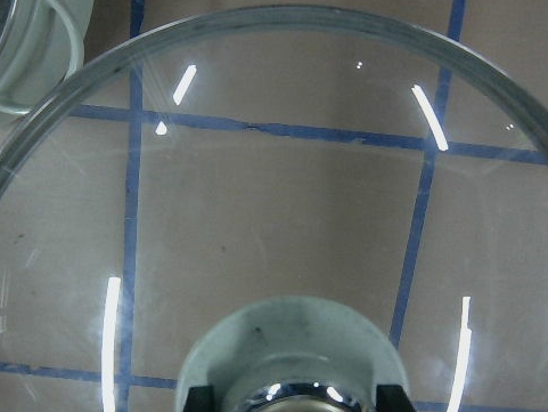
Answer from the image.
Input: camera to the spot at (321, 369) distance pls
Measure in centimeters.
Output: 14.3
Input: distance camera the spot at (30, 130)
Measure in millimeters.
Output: 177
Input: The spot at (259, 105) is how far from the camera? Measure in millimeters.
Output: 417
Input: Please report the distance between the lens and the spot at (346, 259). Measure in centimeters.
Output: 45.2
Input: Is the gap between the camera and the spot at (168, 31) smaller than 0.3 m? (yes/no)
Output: Yes
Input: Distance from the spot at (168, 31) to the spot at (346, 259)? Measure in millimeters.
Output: 310
